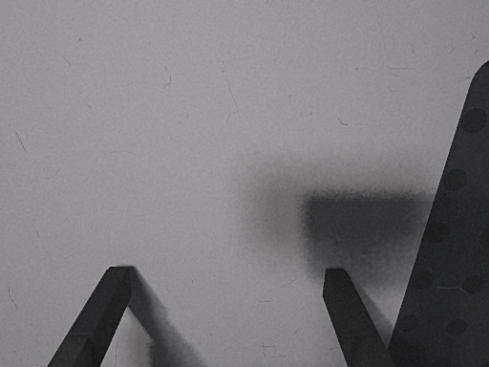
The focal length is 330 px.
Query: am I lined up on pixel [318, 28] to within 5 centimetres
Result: no
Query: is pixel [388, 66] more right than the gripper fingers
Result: yes
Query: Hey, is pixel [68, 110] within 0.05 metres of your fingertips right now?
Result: no
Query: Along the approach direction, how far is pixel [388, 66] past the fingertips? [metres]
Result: ~0.006 metres
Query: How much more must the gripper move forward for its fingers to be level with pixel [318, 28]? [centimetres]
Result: ~0.7 centimetres
